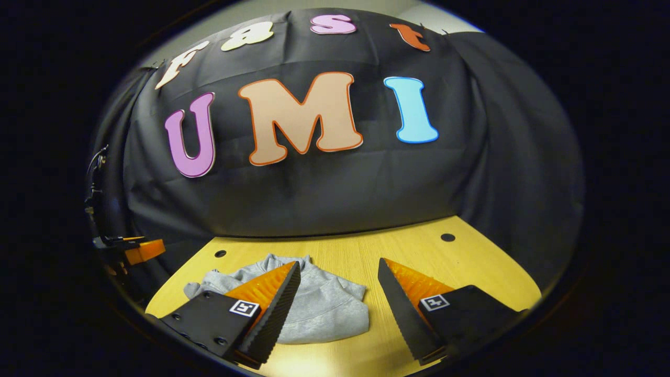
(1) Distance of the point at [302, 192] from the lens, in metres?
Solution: 0.495
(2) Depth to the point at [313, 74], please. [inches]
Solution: 14.7
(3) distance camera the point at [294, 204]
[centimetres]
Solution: 50.9
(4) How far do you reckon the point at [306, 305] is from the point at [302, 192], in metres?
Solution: 0.350
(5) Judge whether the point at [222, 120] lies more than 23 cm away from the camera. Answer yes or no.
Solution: yes
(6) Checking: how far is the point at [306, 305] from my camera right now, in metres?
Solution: 0.279
